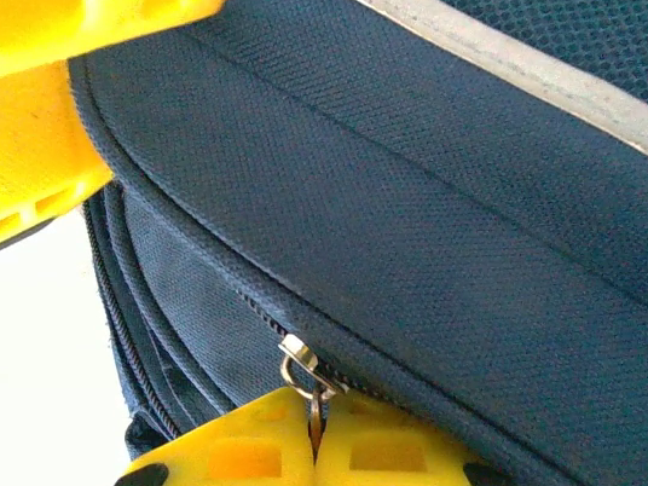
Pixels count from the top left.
**Which of the spot at [607, 447] or the spot at [114, 372] is the shorter distance from the camera?
[a] the spot at [607, 447] [b] the spot at [114, 372]**
a

**Which one's nearer, the spot at [161, 468] or the spot at [40, 364]?
[a] the spot at [161, 468] [b] the spot at [40, 364]**
a

**In this picture, how far from the camera is the spot at [136, 474]?
[a] 6.2cm [b] 2.8cm**
a

